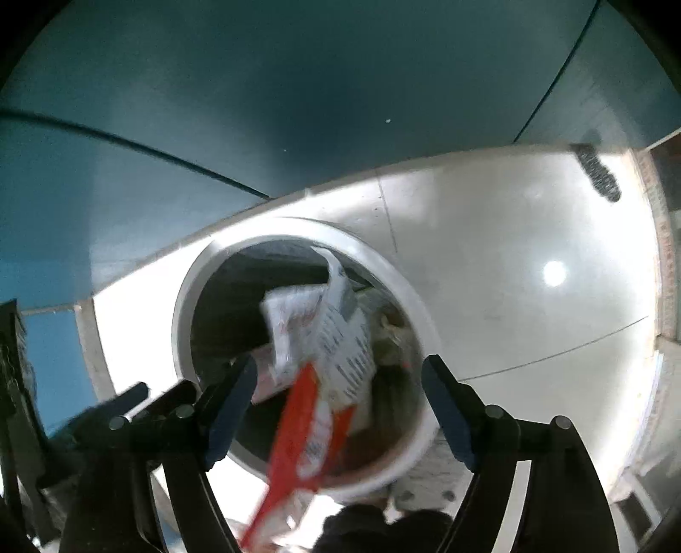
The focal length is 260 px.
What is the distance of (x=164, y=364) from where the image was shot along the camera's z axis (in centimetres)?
52.7

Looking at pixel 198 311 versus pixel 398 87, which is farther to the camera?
pixel 198 311

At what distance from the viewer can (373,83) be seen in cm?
14.0

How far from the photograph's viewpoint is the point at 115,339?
1.948ft

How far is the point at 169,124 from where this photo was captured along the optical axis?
4.85 inches

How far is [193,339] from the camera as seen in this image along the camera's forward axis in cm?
20.4

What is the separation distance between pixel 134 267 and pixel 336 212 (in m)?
0.525

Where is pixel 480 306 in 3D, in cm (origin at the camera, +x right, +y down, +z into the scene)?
(19.9, 2.6, 33.4)

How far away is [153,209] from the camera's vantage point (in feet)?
0.811

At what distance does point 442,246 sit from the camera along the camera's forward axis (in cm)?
34.2

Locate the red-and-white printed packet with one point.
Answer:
[324,383]

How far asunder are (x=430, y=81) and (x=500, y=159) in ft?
0.761

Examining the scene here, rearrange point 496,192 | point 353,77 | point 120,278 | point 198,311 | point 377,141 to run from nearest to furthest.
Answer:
point 353,77, point 198,311, point 377,141, point 496,192, point 120,278

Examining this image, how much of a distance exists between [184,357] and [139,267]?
0.496m

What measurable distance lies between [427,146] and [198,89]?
0.260 meters

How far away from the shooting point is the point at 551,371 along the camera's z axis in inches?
11.94

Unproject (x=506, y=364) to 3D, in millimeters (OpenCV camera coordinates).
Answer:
(251, 113, 327)

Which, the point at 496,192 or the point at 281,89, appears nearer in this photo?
the point at 281,89
